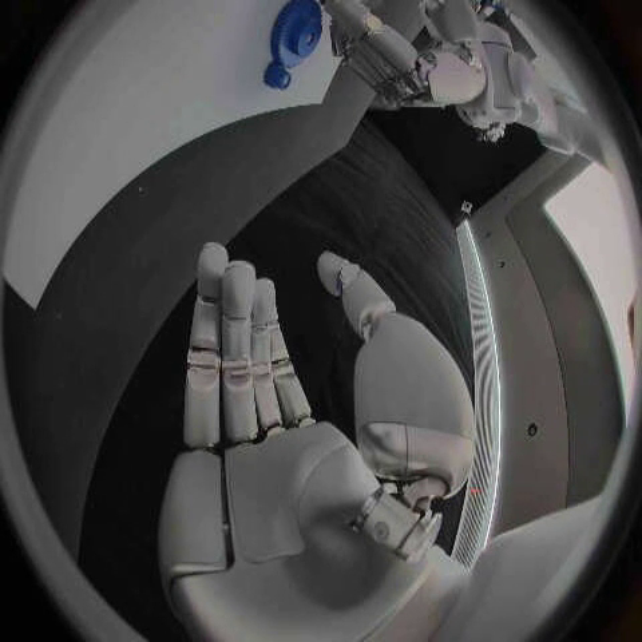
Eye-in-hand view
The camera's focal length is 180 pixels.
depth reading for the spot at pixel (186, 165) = 10.2 cm
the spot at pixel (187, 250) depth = 17.8 cm
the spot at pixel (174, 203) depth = 11.6 cm
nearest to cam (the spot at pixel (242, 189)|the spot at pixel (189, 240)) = the spot at pixel (189, 240)
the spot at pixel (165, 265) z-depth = 14.9 cm
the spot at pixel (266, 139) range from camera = 18.2 cm
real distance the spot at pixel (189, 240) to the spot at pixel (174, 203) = 5.7 cm
